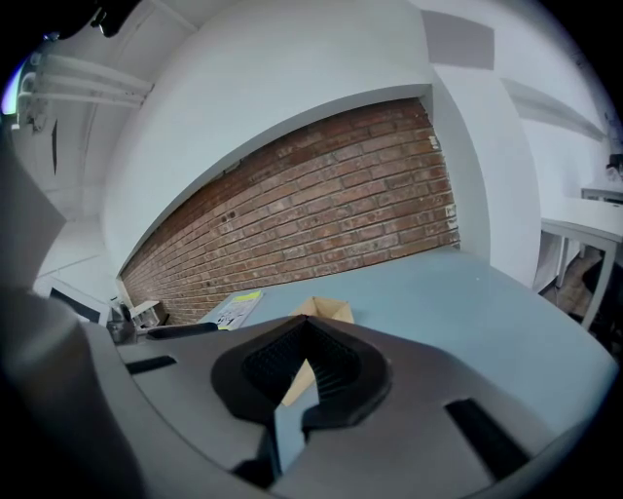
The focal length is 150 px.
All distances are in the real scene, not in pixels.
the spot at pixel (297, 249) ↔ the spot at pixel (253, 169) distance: 45.7 cm.
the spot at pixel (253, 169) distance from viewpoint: 65.7 cm.
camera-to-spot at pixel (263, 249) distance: 74.9 cm.
